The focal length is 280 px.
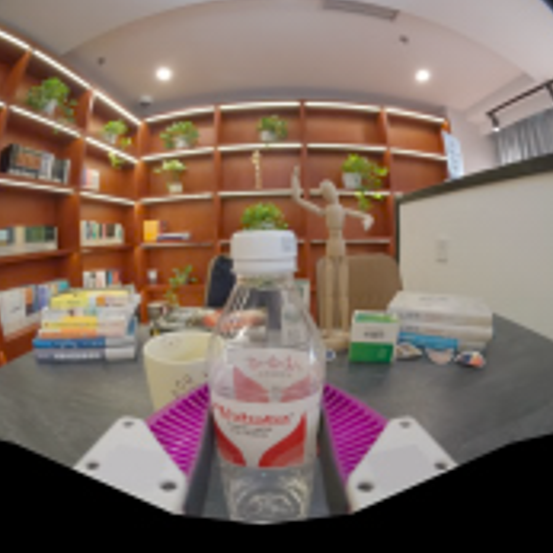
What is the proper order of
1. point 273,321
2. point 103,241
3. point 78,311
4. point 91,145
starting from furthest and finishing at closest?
point 103,241, point 91,145, point 78,311, point 273,321

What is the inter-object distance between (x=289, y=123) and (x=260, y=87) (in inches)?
17.65

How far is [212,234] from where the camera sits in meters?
2.568

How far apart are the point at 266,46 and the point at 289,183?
1270mm

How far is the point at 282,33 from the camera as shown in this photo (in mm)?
1391

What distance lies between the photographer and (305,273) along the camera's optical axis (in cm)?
248.9

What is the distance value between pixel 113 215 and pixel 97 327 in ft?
7.456

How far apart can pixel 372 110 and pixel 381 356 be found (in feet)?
8.443

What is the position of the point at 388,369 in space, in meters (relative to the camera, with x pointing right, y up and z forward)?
(0.191, -0.157, 0.430)

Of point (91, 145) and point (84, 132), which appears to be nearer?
point (84, 132)

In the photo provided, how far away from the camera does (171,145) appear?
2.295m

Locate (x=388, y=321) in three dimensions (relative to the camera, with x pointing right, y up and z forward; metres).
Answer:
(0.192, -0.077, 0.450)

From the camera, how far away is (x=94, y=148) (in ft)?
5.753

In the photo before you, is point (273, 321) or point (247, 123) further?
point (247, 123)

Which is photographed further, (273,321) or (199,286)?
(199,286)

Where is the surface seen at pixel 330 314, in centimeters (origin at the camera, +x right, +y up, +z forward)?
(11.1, -7.8, 55.8)

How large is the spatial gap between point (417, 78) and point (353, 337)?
2.519 m

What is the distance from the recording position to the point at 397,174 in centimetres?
242.0

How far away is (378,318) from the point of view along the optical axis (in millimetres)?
472

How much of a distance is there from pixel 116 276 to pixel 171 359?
2.416 metres

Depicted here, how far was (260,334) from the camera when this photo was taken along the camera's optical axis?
11.7 centimetres

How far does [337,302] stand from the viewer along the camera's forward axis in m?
0.548

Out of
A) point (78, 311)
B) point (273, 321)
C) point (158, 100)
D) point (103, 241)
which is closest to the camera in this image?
point (273, 321)
